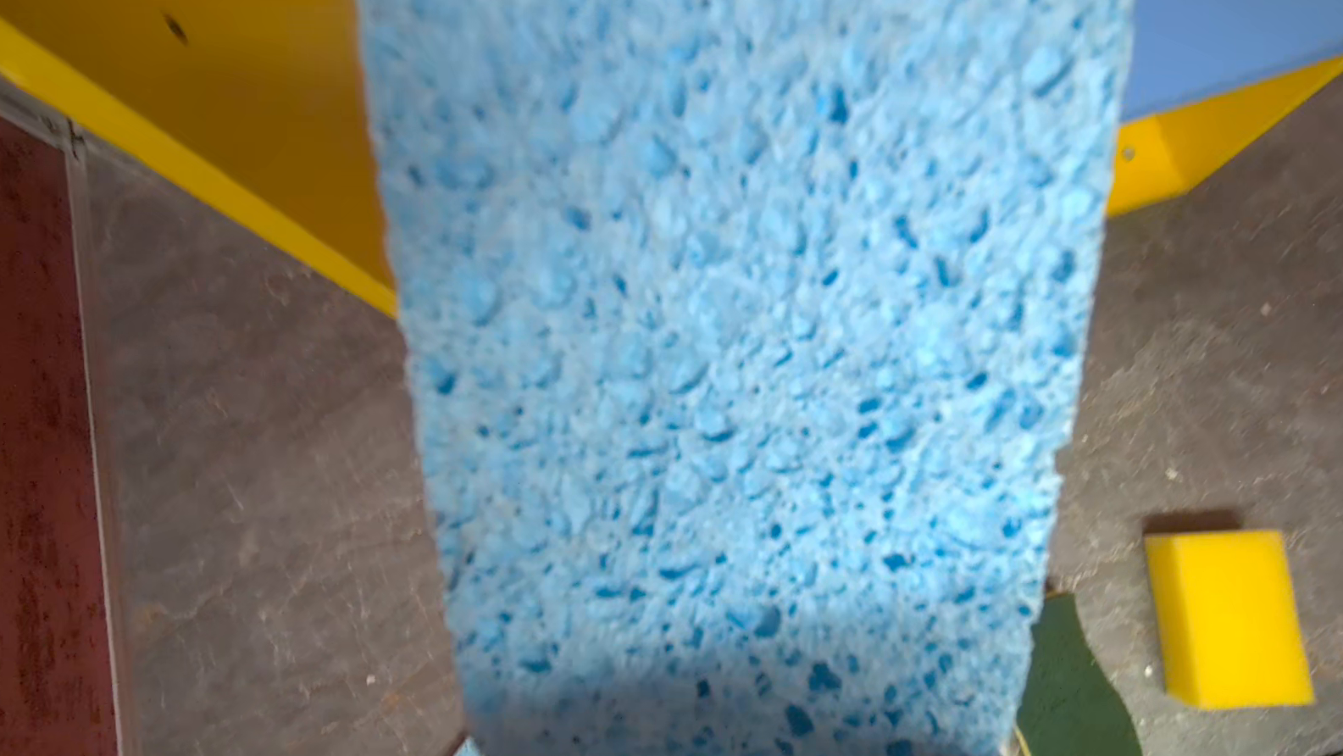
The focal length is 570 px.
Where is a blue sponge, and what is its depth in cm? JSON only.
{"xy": [746, 368], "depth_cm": 6.0}
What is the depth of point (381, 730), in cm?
37.8
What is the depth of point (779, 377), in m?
0.060
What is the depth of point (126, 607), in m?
0.395
